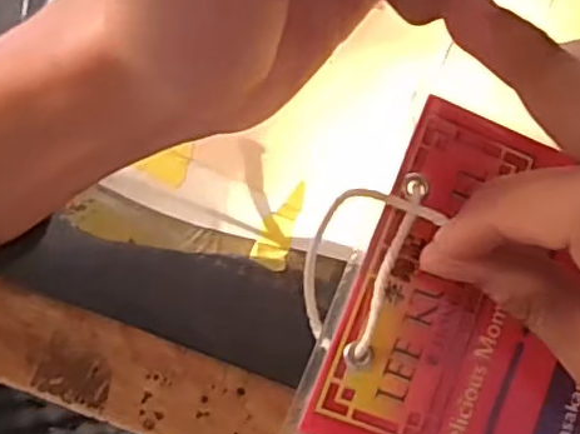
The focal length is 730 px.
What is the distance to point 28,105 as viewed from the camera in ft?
0.570

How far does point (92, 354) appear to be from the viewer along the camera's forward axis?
268mm

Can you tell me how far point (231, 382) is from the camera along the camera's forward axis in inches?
10.51

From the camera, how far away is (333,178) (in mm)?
271

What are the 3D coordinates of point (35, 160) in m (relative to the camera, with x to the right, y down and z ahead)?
(-0.061, -0.013, 0.184)

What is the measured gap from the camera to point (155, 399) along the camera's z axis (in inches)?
10.48

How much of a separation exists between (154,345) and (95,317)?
2.3 cm

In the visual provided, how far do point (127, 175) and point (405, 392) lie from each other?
12.9 cm

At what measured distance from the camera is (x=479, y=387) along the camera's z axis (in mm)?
208

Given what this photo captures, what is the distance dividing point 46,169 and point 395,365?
0.349 ft

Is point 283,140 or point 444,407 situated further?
point 283,140

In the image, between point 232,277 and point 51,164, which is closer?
point 51,164

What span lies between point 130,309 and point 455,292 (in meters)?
0.121

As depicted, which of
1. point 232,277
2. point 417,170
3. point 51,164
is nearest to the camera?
point 51,164

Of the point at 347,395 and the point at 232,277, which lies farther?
the point at 232,277

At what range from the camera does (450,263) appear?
18.3 centimetres

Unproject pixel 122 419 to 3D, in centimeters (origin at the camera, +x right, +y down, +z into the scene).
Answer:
(-6.0, 7.3, 26.6)

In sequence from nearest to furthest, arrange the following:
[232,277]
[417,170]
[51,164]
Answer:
[51,164] → [417,170] → [232,277]

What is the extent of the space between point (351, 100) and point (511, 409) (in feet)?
0.422

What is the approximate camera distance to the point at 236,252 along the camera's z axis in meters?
0.268

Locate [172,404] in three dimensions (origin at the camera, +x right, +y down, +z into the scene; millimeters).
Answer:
(-42, 68, 265)

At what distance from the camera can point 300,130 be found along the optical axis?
10.78 inches
